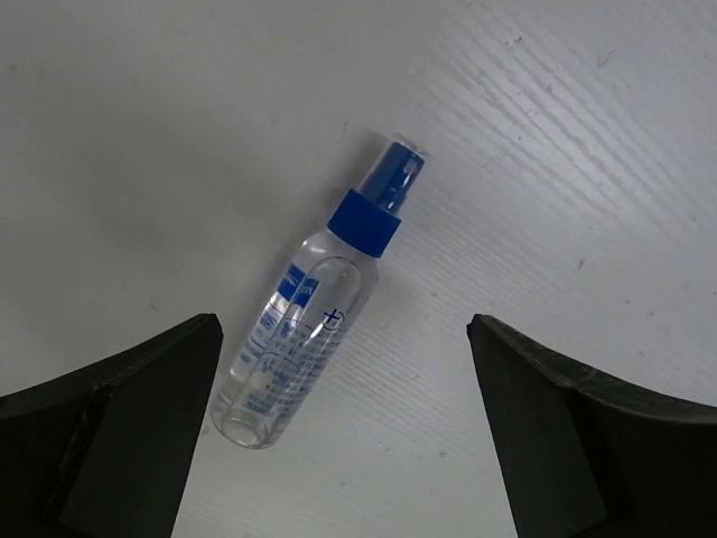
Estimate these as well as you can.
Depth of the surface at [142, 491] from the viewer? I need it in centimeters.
9.8 centimeters

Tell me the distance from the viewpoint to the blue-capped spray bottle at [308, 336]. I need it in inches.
6.3 inches

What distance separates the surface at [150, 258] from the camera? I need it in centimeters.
17.3 centimeters

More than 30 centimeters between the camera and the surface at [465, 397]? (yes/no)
no

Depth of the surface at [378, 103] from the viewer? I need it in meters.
0.161 meters

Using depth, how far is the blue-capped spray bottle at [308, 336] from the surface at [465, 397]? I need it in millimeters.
87 millimeters

